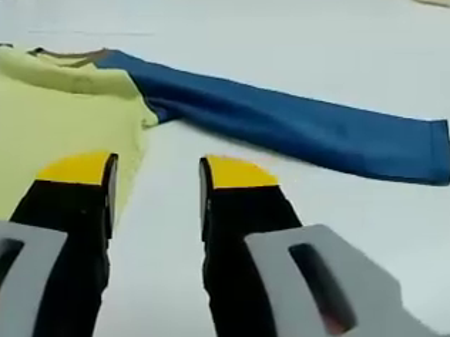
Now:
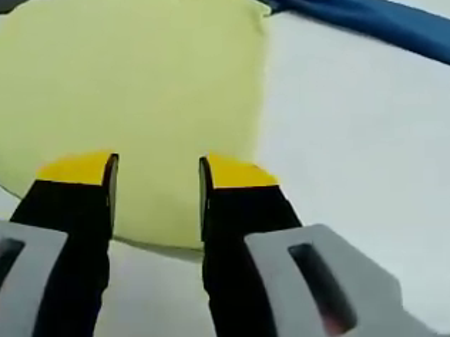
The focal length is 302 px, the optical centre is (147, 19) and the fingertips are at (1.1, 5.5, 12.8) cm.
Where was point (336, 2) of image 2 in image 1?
[233, 110]
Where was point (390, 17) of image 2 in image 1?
[297, 126]
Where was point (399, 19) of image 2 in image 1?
[307, 126]
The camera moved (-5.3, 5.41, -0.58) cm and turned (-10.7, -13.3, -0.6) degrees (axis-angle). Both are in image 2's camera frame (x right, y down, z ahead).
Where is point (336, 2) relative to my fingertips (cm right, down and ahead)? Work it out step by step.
Match in image 1: (233, 110)
Lens distortion: too large to triangulate
Estimated depth ≈ 26.5 cm
Right of the camera ≈ 19.3 cm
Down from the camera ≈ -1.8 cm
From the fingertips = (right, down, depth) − fingertips = (19.3, -1.8, 26.5) − (1.1, 5.5, 12.8) = (18.2, -7.3, 13.7) cm
Is that point where the fingertips would close? no
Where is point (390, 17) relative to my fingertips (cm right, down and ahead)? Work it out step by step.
Match in image 1: (297, 126)
Lens distortion: too large to triangulate
Estimated depth ≈ 22.6 cm
Right of the camera ≈ 24.0 cm
Down from the camera ≈ -0.2 cm
From the fingertips = (right, down, depth) − fingertips = (24.0, -0.2, 22.6) − (1.1, 5.5, 12.8) = (22.9, -5.7, 9.8) cm
Is that point where the fingertips would close? no
